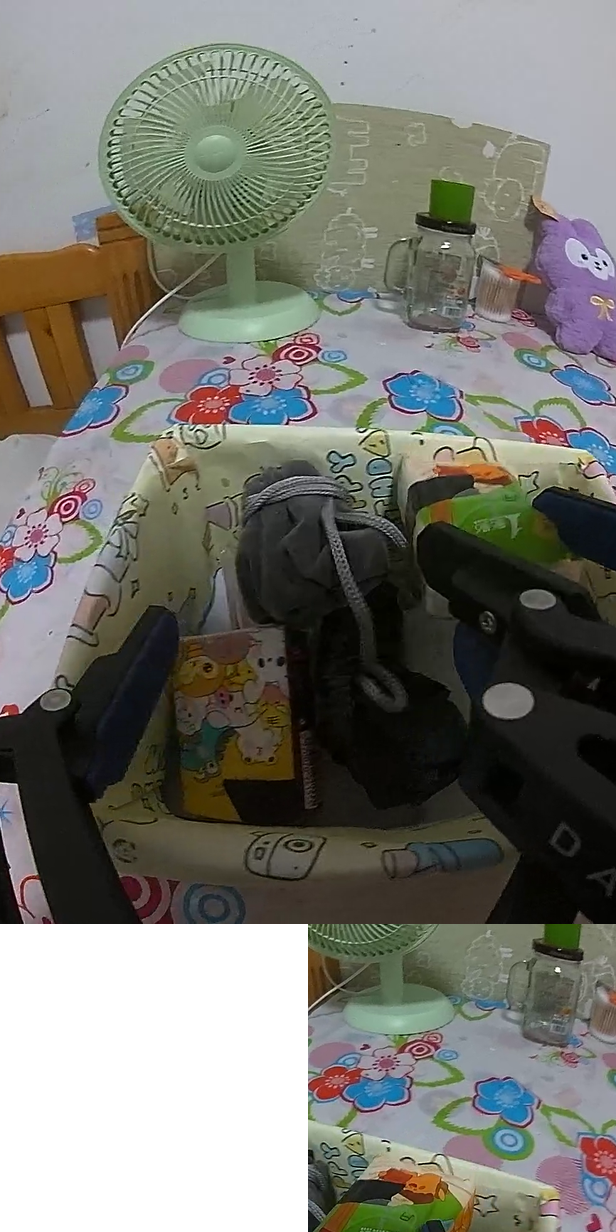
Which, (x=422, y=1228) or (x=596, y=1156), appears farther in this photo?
(x=596, y=1156)

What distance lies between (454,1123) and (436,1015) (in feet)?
0.729

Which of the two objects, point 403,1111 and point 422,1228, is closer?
point 422,1228

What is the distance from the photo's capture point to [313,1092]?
0.357 m

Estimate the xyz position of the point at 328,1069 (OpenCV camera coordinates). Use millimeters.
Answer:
(-158, -13, 398)

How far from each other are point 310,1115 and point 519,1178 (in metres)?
0.245

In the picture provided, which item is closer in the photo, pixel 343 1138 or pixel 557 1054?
pixel 343 1138

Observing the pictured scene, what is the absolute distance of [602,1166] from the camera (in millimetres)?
311

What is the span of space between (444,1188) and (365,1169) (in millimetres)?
40

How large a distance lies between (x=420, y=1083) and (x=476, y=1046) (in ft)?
0.390

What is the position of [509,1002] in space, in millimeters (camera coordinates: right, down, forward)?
(89, -133, 609)

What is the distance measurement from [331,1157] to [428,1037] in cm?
32.6

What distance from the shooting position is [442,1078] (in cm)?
40.1

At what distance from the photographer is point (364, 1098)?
35.6 cm

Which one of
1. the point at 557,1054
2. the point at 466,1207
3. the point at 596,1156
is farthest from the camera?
the point at 557,1054

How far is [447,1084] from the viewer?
1.286 ft

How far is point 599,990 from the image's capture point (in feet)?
1.759

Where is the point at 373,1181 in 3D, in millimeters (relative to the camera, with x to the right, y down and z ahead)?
(-38, 46, 145)

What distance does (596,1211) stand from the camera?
0.872 feet

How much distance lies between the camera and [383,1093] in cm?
36.6

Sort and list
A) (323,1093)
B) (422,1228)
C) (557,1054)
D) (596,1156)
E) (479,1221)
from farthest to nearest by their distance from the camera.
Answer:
(557,1054) → (323,1093) → (596,1156) → (479,1221) → (422,1228)

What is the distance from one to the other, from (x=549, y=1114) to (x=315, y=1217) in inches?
10.93

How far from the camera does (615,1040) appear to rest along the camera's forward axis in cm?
54.5
